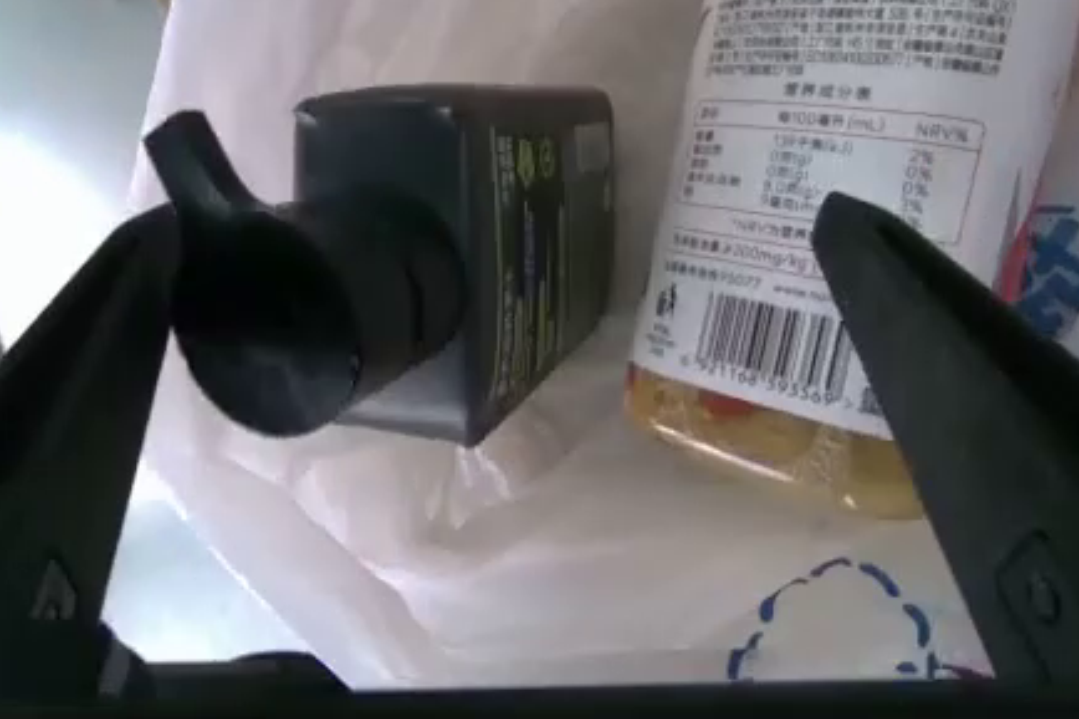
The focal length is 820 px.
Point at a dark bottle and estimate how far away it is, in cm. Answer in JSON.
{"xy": [389, 299], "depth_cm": 10.9}
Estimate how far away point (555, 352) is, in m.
0.16
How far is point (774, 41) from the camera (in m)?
0.14
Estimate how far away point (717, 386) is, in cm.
13.8
